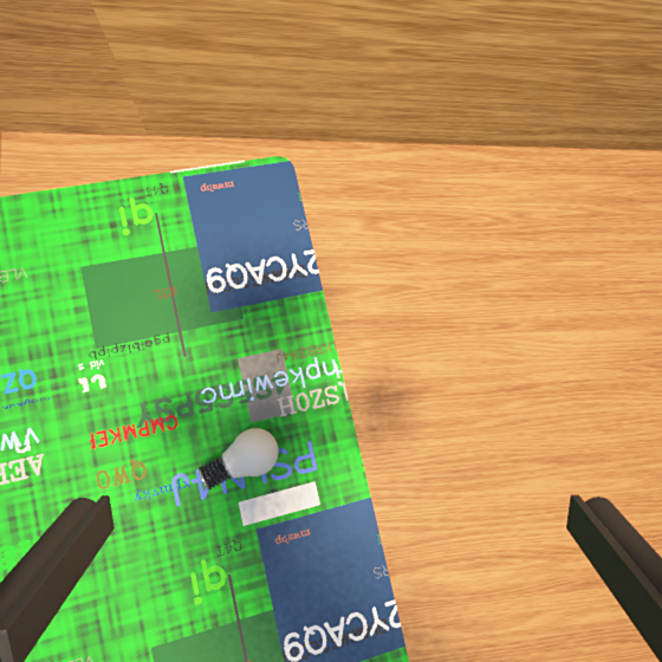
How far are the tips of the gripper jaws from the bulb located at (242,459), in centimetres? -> roughly 20.1 cm
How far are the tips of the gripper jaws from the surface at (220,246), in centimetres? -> roughly 26.7 cm
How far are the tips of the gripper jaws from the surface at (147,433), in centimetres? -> roughly 24.5 cm
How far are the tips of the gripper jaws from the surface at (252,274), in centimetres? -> roughly 25.4 cm
